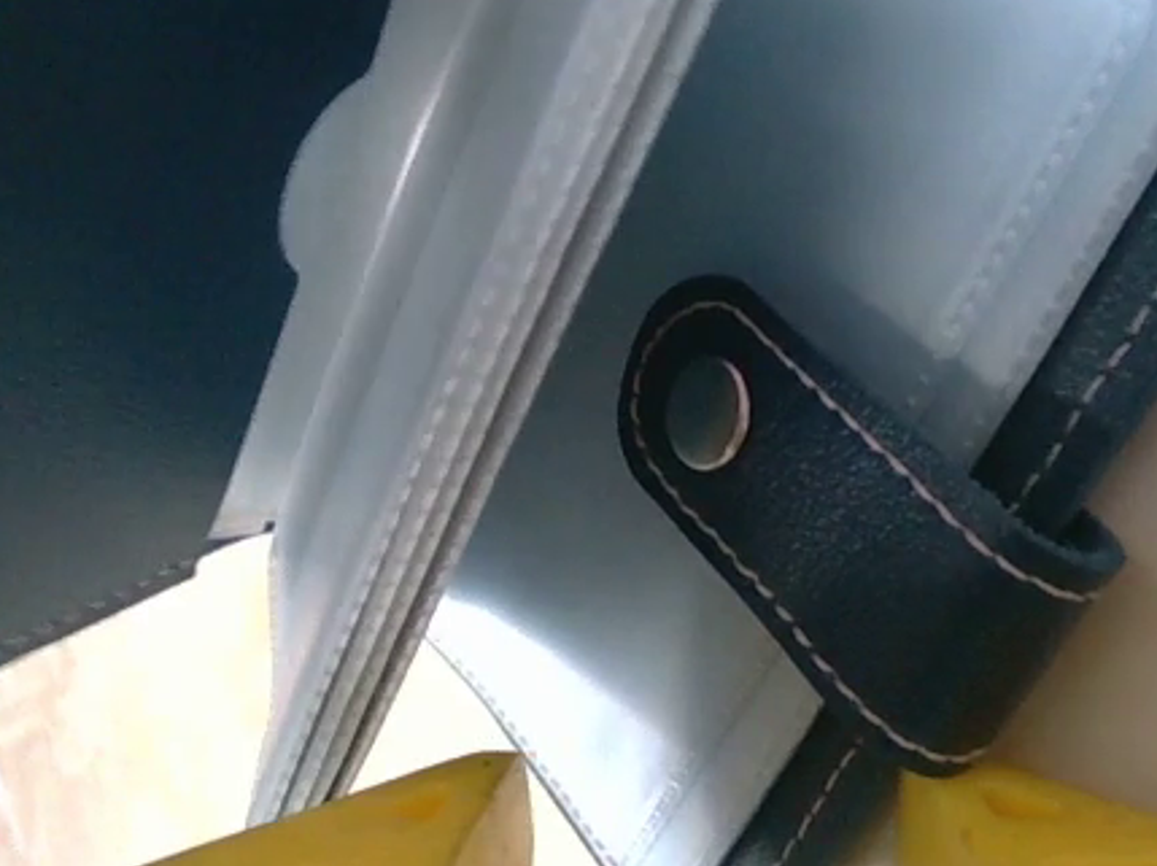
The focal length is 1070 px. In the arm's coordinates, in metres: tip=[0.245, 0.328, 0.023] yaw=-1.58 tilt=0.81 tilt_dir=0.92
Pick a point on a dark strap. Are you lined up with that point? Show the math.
Dark strap: at (910, 594)
Spot straight below the gripper: (769, 779)
Error right in the picture ≈ 0.019 m
Error up in the picture ≈ 0.021 m
Picture right, in the arm's axes = (cos(yaw), sin(yaw)) = (cos(-1.58), sin(-1.58)) = (-0.009, -1.000)
Picture up, in the arm's axes = (-sin(yaw), cos(yaw)) = (1.000, -0.009)
Move = error right · picture right + error up · picture up = 0.019 · (-0.009, -1.000) + 0.021 · (1.000, -0.009) = (0.021, -0.019) m
Goal = tip + move = (0.245, 0.328) + (0.021, -0.019) = (0.266, 0.309) m
Length of the move = √(0.021² + (-0.019)²) = 0.028 m
Lined up (within 0.02 m)? 0.028 ≥ 0.02, so no
